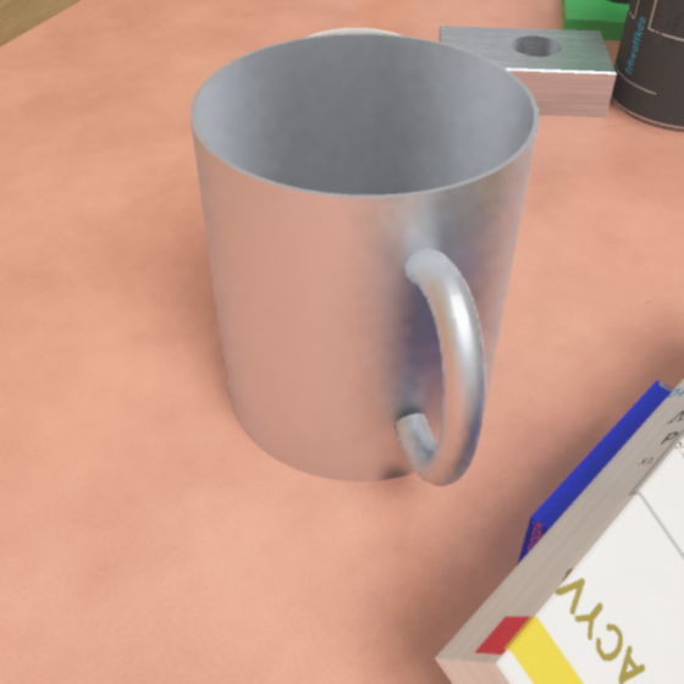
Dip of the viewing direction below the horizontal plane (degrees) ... 43 deg
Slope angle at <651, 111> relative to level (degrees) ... 90 deg
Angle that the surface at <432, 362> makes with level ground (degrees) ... 90 deg
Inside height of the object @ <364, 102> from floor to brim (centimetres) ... 10.3cm
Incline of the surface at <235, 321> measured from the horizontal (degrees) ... 90 deg
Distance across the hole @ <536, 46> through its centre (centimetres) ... 2.7cm
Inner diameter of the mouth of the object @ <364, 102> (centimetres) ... 9.1cm
